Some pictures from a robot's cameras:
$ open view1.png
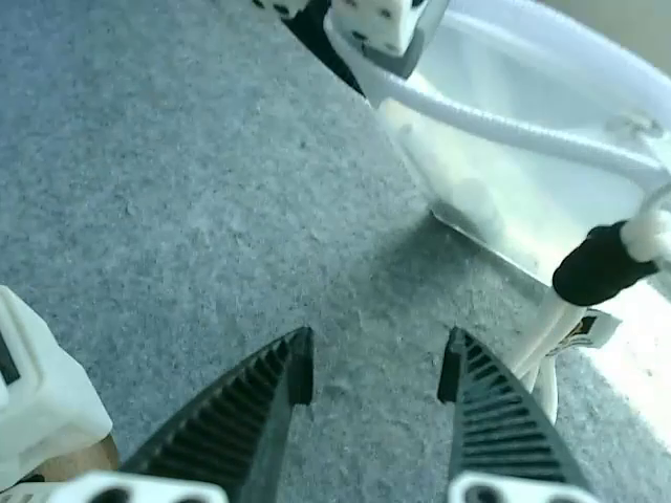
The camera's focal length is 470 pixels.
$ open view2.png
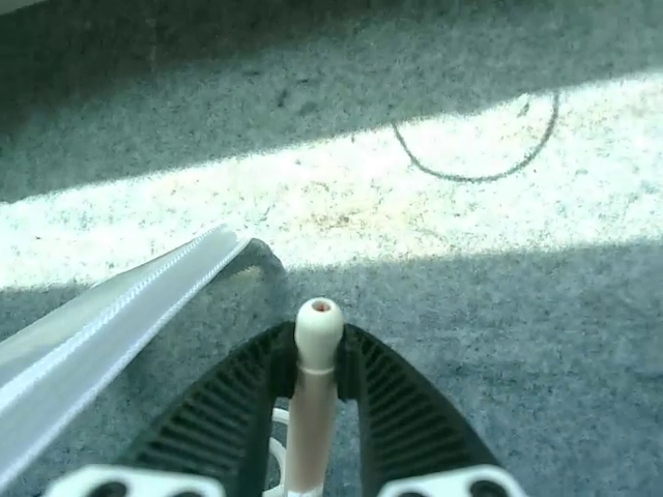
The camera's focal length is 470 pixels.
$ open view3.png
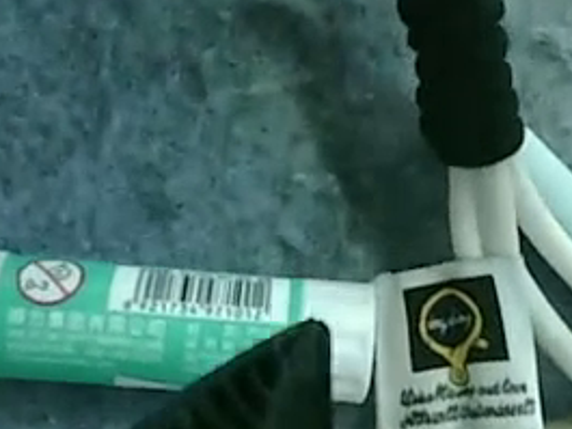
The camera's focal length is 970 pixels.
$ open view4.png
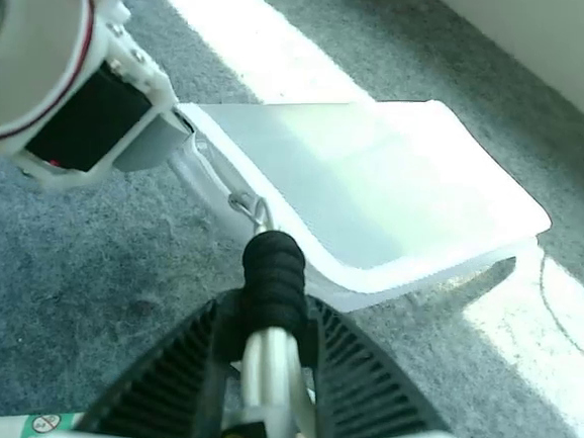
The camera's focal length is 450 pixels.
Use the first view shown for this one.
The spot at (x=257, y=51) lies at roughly 43.1 cm from the camera.
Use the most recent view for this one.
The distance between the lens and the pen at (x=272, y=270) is 12.1 cm.
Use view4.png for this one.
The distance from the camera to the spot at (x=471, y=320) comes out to 26.6 cm.
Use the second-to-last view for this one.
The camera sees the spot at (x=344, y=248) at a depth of 17.5 cm.
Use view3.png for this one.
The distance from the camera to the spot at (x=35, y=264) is 15.9 cm.
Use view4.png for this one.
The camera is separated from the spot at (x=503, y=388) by 24.7 cm.
